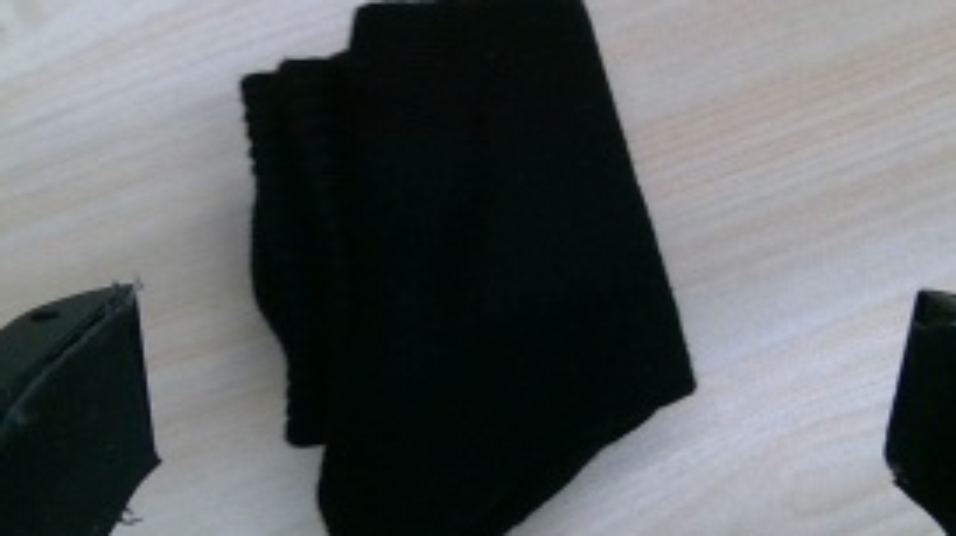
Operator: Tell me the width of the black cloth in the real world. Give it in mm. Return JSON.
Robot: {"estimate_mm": 78}
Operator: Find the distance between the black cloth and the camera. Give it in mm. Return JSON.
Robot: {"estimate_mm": 145}
